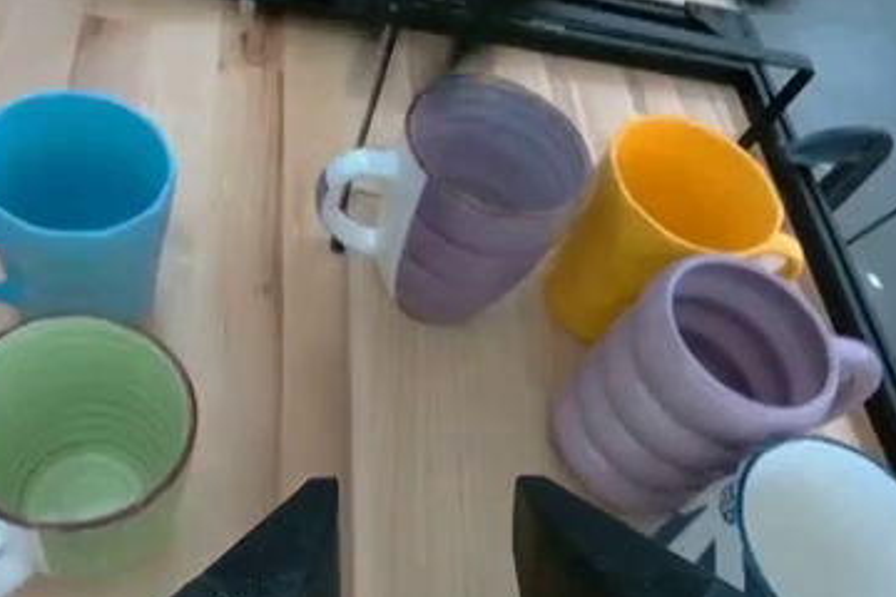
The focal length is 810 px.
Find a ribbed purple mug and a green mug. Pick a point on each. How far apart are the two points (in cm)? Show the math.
Ribbed purple mug: pixel (660, 411), depth ≈ 33.1 cm
Green mug: pixel (70, 416), depth ≈ 35.2 cm
Gap across the image ≈ 25.0 cm
Depth gap = 35.2 − 33.1 = 2.1 cm
Total distance = √(gap across the image² + depth gap²) = √(25.0² + 2.1²) = 25.1 cm
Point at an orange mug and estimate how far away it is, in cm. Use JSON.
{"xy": [683, 200], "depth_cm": 40.8}
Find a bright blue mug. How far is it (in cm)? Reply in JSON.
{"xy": [70, 155], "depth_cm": 39.4}
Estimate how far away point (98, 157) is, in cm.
39.7
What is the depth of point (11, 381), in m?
0.312
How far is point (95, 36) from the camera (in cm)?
54.1
